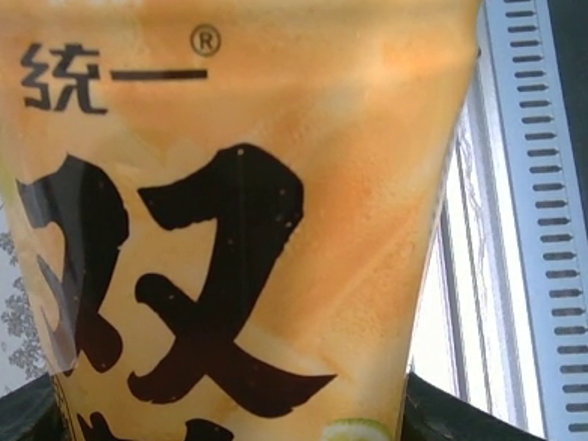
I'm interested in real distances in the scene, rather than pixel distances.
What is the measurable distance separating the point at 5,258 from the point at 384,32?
0.36 meters

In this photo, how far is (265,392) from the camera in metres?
0.08

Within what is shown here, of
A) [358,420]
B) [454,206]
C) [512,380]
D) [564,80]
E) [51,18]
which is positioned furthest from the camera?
[564,80]

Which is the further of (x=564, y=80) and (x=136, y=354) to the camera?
(x=564, y=80)

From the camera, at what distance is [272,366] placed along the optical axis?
76mm

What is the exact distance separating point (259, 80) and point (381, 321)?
0.04 metres

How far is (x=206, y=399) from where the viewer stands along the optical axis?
0.08m

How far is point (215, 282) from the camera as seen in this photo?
71 millimetres

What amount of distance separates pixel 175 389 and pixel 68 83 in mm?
41

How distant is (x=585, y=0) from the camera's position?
16.63 inches

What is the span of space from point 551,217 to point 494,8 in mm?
148

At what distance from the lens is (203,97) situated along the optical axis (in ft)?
0.21

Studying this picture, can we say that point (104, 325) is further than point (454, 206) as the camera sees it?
No

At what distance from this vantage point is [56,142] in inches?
2.63

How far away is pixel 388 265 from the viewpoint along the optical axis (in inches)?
3.11

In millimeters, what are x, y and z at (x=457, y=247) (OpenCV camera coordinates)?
(99, 17, 371)

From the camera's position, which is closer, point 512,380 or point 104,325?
point 104,325

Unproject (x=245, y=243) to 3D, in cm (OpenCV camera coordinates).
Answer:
(-0.6, 0.3, 7.0)

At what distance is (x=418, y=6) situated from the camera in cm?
6.9

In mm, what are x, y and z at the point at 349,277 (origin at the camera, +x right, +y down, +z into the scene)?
(7, 7, 76)

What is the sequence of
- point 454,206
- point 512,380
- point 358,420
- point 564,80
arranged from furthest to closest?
point 564,80 → point 454,206 → point 512,380 → point 358,420
